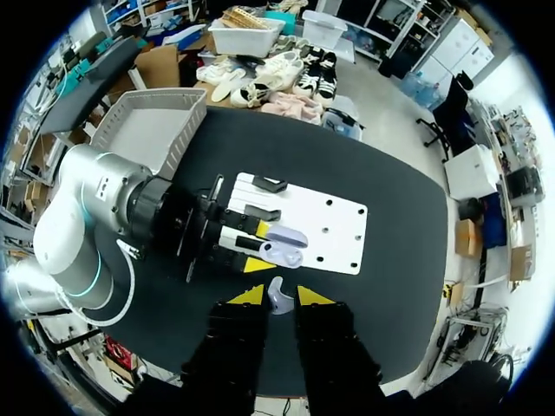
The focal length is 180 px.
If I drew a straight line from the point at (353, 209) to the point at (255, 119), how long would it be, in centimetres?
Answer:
32.8 cm.
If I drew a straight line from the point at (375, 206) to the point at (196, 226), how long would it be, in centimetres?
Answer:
39.3 cm.
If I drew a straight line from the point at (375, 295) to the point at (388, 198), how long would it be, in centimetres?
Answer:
24.8 cm.
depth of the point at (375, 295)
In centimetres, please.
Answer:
36.4 cm.
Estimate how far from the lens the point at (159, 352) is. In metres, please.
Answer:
0.273 m.
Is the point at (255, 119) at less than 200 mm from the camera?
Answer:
Nope.
